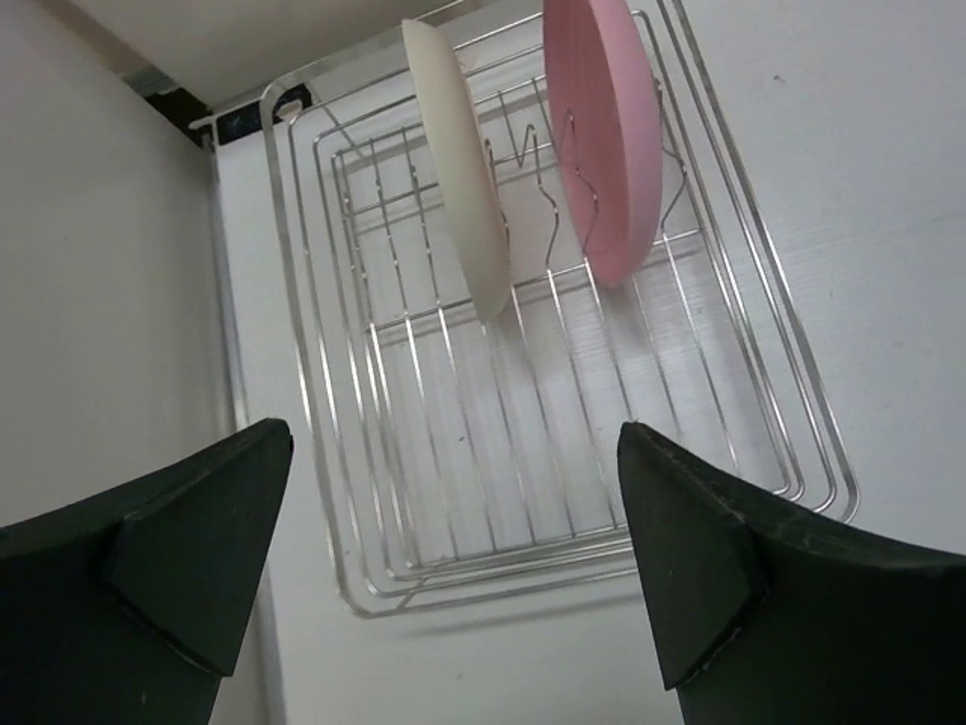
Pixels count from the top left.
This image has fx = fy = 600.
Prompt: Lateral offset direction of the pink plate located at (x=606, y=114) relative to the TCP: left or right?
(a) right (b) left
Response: a

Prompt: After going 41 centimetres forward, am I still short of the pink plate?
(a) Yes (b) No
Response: b

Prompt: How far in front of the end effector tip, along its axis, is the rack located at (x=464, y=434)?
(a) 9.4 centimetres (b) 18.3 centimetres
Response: b

